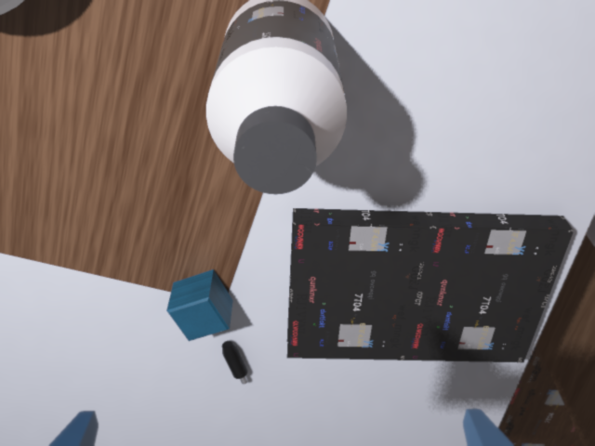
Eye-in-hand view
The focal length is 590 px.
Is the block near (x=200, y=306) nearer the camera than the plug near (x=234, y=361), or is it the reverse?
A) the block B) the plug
A
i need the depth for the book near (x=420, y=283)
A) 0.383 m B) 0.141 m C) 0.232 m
A
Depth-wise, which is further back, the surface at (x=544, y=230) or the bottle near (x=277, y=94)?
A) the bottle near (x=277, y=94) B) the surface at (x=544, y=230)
B
